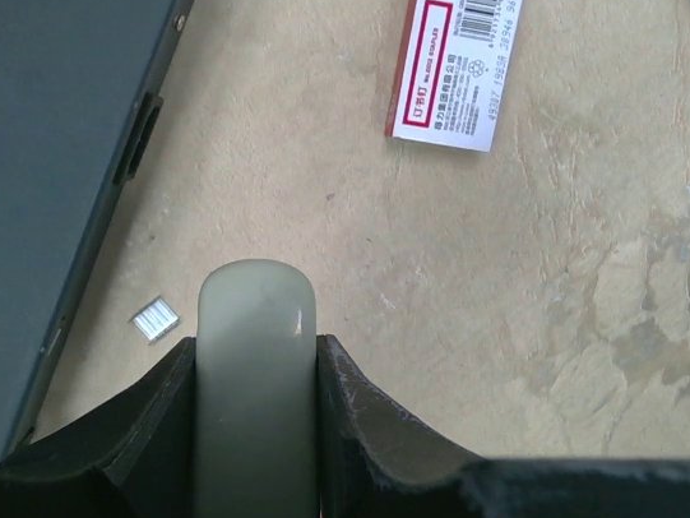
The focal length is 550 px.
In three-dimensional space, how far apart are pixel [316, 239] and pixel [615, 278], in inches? approx. 5.1 inches
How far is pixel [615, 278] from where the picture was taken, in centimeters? approx. 24.3 centimeters
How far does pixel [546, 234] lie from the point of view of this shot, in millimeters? approx. 233 millimeters
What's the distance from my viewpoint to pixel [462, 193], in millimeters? approx. 223 millimeters
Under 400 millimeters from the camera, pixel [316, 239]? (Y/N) Y
